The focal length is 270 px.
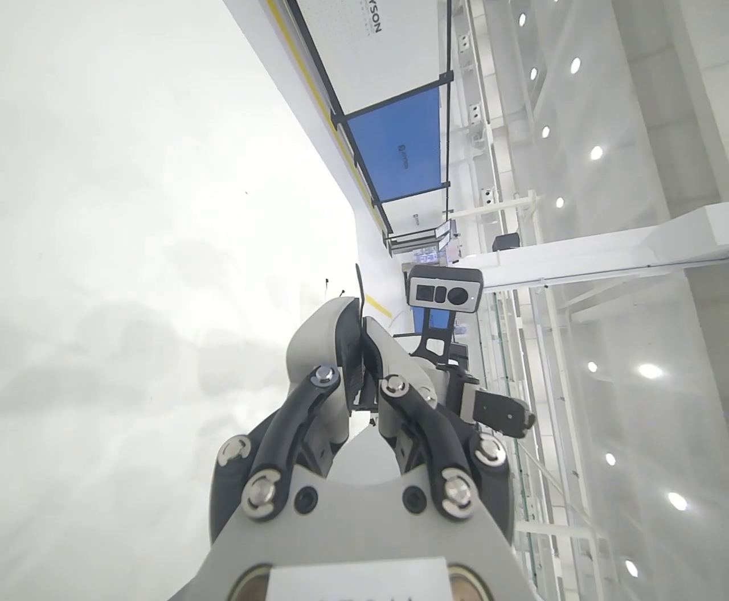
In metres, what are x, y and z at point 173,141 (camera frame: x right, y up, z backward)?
(-0.161, 0.152, -0.223)

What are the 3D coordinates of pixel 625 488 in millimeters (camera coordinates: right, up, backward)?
(3173, -2031, -2894)

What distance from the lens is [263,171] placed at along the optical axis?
13.71 inches

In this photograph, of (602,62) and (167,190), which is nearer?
(167,190)

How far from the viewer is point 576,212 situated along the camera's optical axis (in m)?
3.275

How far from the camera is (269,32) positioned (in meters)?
1.472

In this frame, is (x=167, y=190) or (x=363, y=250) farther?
(x=363, y=250)

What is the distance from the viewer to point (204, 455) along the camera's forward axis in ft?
0.729

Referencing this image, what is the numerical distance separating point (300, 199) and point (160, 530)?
0.445 metres

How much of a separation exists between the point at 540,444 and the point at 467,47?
6.178 metres

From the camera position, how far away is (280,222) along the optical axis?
1.245ft

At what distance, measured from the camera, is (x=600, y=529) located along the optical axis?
10.698 ft

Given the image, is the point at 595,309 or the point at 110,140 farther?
the point at 595,309

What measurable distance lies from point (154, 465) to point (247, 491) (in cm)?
18.2

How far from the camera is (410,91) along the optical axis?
79.86 inches

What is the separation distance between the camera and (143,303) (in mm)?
188

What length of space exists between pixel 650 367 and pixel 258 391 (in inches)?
154.78

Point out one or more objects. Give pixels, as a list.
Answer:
- tie [360,284]
